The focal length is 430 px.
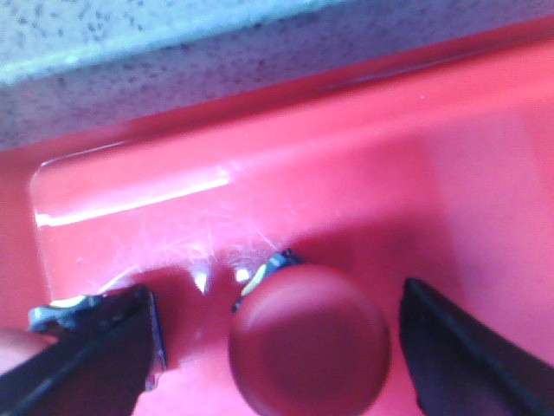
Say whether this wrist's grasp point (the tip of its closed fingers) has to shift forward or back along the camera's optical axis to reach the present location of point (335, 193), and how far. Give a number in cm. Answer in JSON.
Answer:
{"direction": "forward", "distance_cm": 5.8}

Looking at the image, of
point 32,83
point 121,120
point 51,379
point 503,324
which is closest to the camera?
point 51,379

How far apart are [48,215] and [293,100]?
111 mm

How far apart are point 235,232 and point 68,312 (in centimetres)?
6.7

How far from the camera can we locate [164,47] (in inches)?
3.53

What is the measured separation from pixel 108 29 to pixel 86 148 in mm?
100

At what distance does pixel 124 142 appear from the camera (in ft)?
0.575

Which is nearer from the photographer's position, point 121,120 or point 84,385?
point 84,385

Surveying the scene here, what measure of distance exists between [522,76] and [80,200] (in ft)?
0.616

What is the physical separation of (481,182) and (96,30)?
0.149 metres

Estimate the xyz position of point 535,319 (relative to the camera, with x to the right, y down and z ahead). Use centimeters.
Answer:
(10.1, 4.7, 16.7)

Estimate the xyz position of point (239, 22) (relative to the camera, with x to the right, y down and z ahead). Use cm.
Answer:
(-0.7, -3.6, 8.7)

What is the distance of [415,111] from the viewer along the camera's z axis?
0.175 m

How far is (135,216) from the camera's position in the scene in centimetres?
17.5

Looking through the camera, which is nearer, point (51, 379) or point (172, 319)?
point (51, 379)

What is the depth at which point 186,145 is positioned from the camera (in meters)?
0.176

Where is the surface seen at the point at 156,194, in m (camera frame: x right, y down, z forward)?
(-0.049, -0.002, 0.176)

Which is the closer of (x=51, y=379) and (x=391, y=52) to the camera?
(x=51, y=379)

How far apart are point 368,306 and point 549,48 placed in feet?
0.477

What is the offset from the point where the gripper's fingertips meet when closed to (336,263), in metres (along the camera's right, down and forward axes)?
(0.022, -0.006, 0.055)

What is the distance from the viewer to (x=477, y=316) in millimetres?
168

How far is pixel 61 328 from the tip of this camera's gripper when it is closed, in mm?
68

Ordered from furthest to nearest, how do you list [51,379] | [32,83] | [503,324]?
[503,324]
[32,83]
[51,379]

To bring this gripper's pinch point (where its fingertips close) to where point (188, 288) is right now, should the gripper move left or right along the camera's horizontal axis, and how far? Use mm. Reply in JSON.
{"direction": "left", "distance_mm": 38}

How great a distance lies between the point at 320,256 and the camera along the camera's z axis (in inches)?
6.76

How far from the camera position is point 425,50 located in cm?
13.8

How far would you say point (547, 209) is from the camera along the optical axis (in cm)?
17.1
